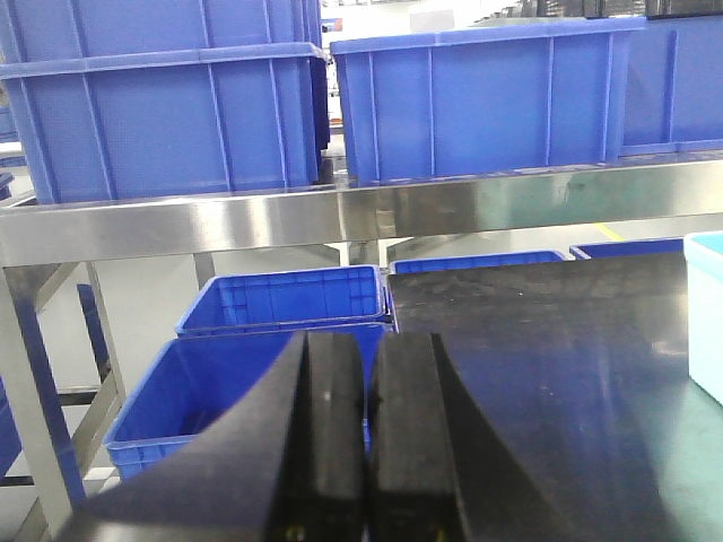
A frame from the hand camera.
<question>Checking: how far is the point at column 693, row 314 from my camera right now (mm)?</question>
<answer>387mm</answer>
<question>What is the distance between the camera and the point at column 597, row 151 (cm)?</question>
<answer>66.4cm</answer>
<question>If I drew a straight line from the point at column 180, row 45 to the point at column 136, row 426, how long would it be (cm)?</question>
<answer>57.1cm</answer>
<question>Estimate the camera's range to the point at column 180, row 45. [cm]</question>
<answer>60.4cm</answer>
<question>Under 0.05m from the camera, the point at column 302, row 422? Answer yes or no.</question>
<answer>no</answer>
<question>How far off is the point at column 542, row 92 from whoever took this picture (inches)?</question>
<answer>25.2in</answer>
